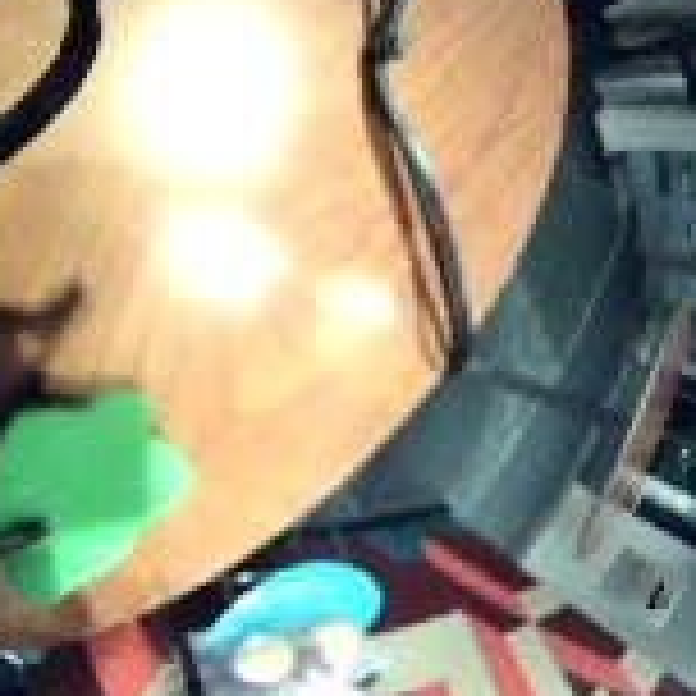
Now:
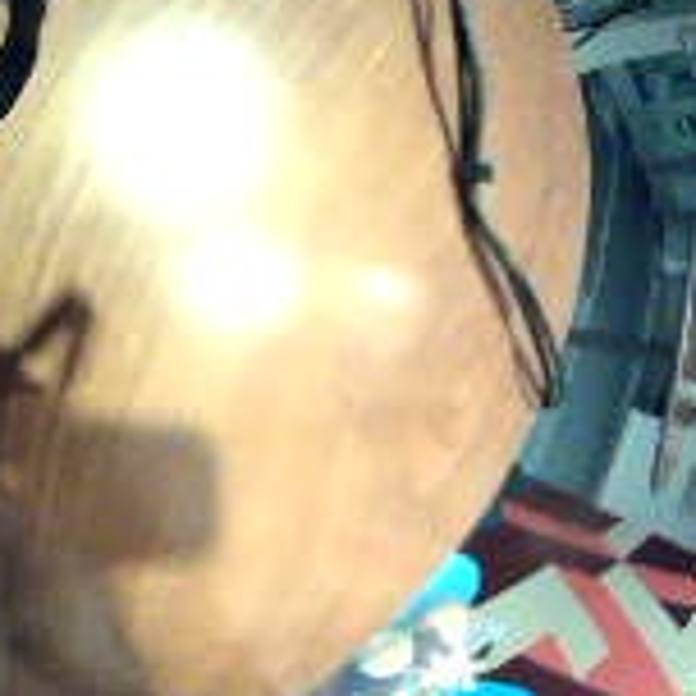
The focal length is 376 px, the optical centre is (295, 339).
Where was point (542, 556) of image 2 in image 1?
[452, 600]
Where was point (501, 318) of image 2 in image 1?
[404, 233]
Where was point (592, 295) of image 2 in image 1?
[565, 357]
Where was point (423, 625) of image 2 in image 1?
[309, 639]
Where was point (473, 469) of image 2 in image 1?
[333, 410]
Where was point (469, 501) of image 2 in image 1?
[323, 455]
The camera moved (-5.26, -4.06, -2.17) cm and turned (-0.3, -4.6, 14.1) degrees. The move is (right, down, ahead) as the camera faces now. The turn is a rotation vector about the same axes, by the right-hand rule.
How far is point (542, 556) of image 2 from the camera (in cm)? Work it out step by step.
Same point in image 1: (452, 600)
Lens distortion: too large to triangulate
Estimated depth ≈ 115.5 cm
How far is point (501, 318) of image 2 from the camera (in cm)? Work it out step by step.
Same point in image 1: (404, 233)
Lens distortion: too large to triangulate
Estimated depth ≈ 14.7 cm
